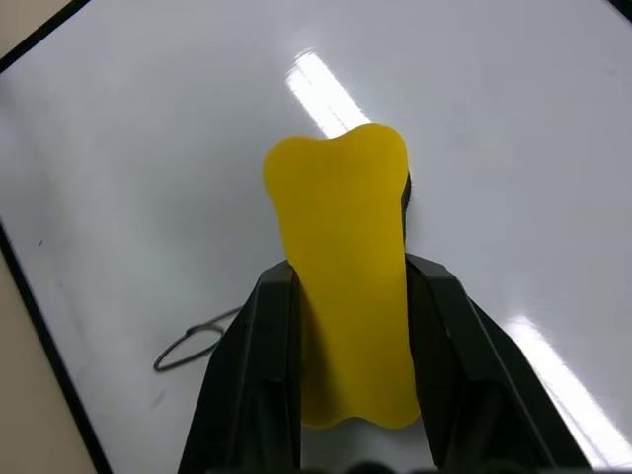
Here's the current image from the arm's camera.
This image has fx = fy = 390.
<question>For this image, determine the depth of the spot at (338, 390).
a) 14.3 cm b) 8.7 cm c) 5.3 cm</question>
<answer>b)</answer>
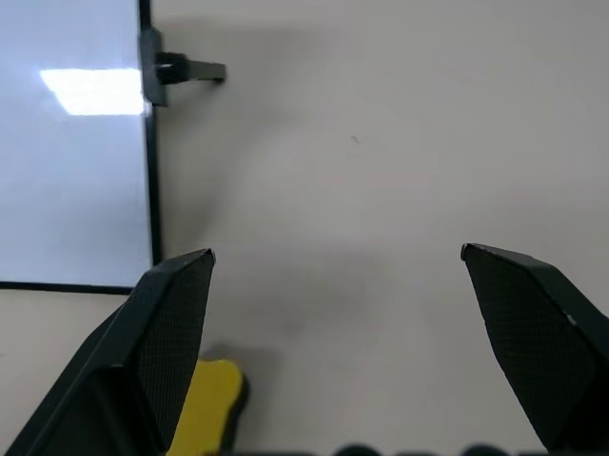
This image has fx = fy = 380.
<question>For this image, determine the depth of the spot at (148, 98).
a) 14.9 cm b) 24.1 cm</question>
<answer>a)</answer>
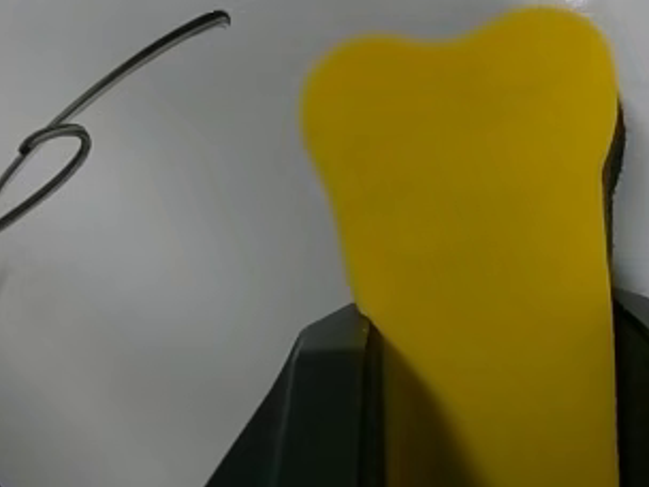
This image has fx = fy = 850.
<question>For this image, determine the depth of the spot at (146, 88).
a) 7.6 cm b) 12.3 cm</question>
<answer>b)</answer>
